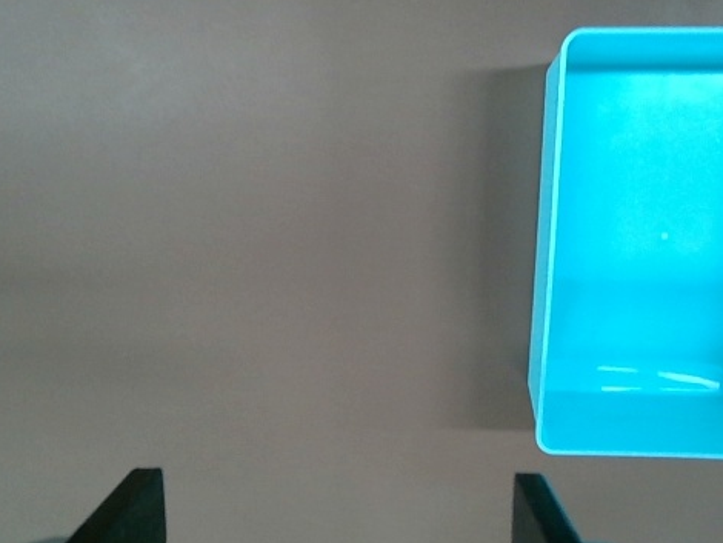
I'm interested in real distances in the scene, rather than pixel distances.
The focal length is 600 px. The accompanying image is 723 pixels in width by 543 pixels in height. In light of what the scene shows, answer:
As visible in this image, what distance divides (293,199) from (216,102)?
0.361 feet

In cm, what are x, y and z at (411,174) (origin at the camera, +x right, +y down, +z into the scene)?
(4.5, -8.7, 53.3)

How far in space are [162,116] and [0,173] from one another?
0.565ft

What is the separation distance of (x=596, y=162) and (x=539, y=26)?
12.6cm

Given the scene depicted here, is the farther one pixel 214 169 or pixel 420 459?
pixel 420 459

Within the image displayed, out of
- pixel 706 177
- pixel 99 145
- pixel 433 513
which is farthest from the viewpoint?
pixel 433 513

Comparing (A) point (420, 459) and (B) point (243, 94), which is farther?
(A) point (420, 459)

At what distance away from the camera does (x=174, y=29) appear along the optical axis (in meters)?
0.530

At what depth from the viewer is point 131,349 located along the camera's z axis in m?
0.600

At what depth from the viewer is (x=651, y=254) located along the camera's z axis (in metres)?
0.523

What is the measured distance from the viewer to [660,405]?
52.6cm

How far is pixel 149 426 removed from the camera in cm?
61.7

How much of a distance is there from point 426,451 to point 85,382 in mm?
353

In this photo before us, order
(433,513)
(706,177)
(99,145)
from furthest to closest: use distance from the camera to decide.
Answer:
(433,513), (99,145), (706,177)

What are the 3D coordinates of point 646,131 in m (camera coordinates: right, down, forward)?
(0.247, -0.121, 0.502)

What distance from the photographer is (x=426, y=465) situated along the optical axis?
592 mm

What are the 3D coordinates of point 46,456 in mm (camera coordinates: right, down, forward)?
(-332, 195, 638)

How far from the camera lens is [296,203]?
0.551 metres

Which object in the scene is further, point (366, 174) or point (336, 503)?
point (336, 503)

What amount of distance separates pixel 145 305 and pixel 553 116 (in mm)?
413

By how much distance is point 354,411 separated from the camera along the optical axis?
1.929 feet

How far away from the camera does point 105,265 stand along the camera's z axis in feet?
1.918

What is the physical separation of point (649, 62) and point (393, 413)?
15.29 inches
